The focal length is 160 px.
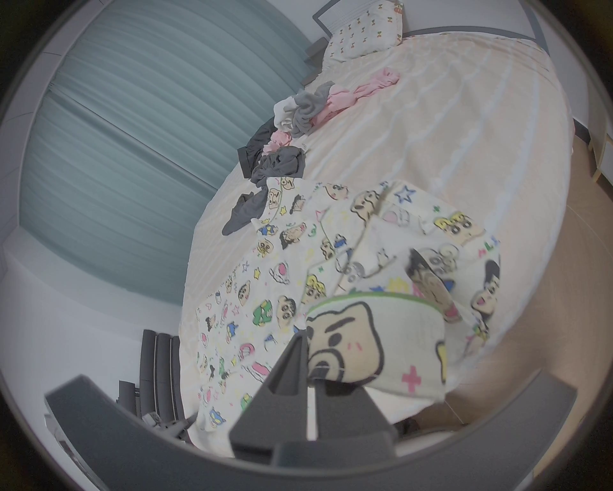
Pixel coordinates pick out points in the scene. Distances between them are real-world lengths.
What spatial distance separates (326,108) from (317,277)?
459 millimetres

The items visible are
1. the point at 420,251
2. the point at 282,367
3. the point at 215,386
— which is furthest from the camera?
the point at 215,386

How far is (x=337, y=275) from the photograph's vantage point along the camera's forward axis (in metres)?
0.20

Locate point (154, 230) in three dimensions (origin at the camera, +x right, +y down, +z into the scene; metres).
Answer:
(-1.533, -0.149, 1.299)

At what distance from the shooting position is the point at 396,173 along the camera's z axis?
0.21 metres

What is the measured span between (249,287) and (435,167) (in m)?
0.38

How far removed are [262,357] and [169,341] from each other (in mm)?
2121

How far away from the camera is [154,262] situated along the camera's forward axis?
1.44 meters

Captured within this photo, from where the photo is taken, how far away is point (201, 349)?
37.5 centimetres

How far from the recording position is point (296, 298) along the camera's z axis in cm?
22.7

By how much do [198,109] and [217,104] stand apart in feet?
0.53

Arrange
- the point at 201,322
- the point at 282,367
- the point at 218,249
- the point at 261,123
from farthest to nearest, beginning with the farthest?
the point at 261,123
the point at 218,249
the point at 201,322
the point at 282,367

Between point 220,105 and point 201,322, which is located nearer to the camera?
point 201,322

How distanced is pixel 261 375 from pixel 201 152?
5.304ft

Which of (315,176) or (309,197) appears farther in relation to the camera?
(315,176)

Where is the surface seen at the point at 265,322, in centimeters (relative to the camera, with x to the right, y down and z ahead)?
(-6.6, 12.5, 25.0)

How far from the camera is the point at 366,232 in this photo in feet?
0.61

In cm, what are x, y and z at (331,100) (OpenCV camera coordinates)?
(7.0, -39.7, 36.0)

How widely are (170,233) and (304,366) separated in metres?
1.94

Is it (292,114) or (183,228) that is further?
(183,228)

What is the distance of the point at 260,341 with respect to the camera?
23.7cm

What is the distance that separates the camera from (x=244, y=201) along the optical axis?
52.8cm

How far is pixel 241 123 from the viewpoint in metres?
1.18
